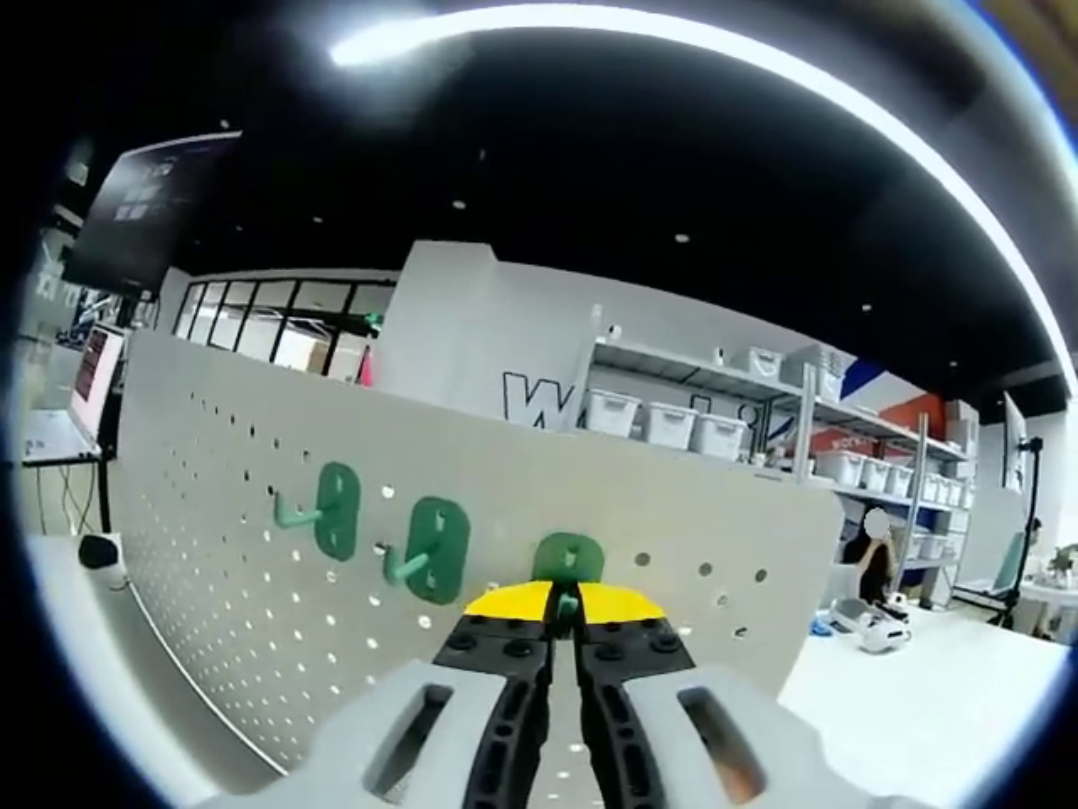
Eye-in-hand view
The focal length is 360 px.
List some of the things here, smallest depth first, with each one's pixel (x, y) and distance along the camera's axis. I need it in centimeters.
white storage bin: [844, 467]; 196.9 cm
white storage bin: [716, 435]; 198.7 cm
white storage bin: [613, 413]; 200.6 cm
white storage bin: [666, 425]; 201.1 cm
white storage bin: [829, 363]; 205.5 cm
white storage bin: [762, 363]; 211.7 cm
metal shelving unit: [613, 354]; 217.7 cm

